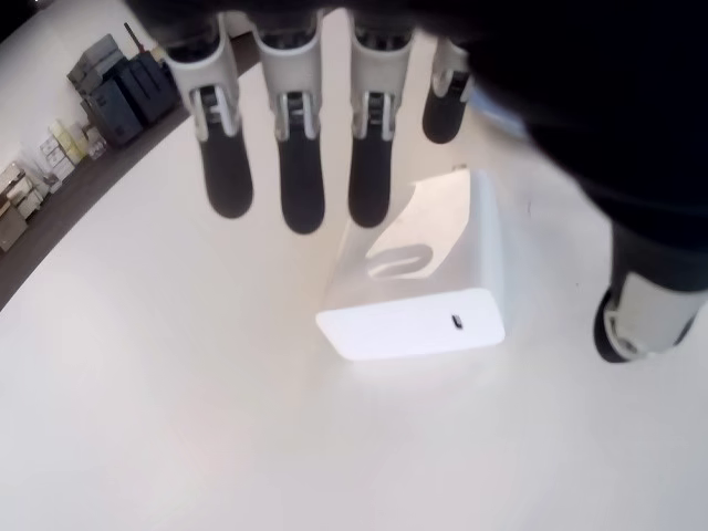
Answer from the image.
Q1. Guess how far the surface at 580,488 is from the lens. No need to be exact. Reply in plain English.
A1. Roughly 4 in.

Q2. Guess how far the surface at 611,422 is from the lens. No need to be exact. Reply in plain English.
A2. Roughly 5 in.

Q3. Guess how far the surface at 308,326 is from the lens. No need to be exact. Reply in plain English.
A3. Roughly 8 in.

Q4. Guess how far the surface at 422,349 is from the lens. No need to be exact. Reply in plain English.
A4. Roughly 7 in.

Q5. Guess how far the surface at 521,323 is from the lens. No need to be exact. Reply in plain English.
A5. Roughly 6 in.

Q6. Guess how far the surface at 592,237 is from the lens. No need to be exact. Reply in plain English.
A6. Roughly 7 in.

